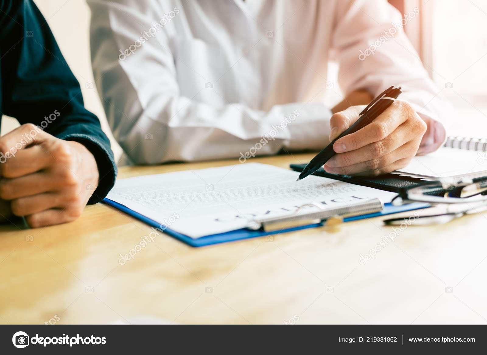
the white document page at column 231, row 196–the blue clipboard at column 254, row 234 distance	9.2 cm
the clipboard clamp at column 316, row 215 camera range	40.6 cm
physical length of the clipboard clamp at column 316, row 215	11.1 cm
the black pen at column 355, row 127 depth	52.3 cm
